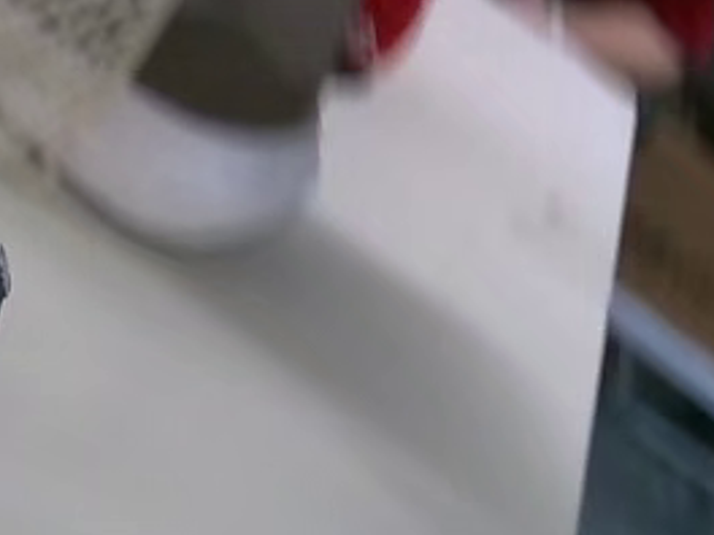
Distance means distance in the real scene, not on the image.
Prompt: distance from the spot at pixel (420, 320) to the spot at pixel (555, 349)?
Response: In the real scene, the spot at pixel (420, 320) and the spot at pixel (555, 349) are separated by 6.5 cm, point to point.

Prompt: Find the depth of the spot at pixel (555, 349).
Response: The camera is separated from the spot at pixel (555, 349) by 39.5 cm.

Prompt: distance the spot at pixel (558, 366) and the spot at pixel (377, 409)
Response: The Euclidean distance from the spot at pixel (558, 366) to the spot at pixel (377, 409) measures 10.1 cm.

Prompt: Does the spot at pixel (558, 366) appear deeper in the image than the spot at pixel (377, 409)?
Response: yep

